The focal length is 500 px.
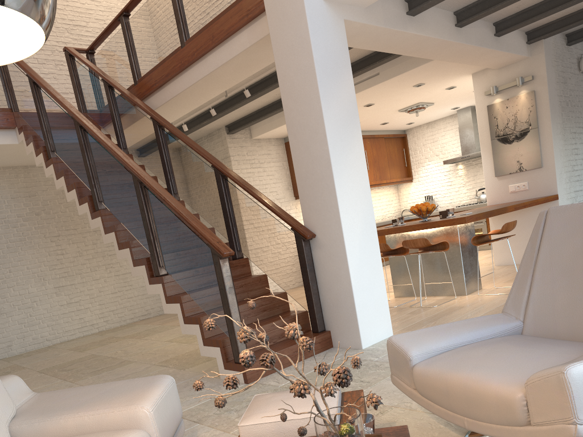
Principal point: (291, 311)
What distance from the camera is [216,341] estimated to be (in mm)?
4094

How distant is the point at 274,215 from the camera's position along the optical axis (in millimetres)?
9210

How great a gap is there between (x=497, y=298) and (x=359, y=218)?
2027 millimetres

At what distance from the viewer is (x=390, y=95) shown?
7.55 metres

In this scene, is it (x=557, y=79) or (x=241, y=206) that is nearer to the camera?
(x=241, y=206)

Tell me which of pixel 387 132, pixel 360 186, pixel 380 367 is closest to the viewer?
pixel 380 367

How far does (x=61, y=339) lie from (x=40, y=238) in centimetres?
167

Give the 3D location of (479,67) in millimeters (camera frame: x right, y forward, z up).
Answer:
(2602, 6883, 3371)

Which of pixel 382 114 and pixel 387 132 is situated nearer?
pixel 382 114

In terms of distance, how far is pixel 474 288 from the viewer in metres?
5.87

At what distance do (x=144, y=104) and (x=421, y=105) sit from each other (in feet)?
16.3

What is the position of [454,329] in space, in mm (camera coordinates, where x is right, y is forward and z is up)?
(809, 2471, -91)

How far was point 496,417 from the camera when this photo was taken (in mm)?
1869

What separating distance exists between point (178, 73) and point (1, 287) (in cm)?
443

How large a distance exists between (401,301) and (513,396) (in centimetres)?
446

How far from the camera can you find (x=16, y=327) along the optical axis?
7.75 m

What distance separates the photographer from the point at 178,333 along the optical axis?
693 centimetres

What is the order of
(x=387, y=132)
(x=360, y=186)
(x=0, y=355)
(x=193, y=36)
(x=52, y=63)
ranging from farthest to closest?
(x=387, y=132), (x=52, y=63), (x=0, y=355), (x=193, y=36), (x=360, y=186)

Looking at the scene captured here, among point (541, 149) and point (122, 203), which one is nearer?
point (122, 203)

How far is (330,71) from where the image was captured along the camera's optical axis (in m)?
4.03

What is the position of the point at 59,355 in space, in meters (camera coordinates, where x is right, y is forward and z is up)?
(-3.23, 6.91, -0.63)

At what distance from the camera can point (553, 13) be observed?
5.47 meters

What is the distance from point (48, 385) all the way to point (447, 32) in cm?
559
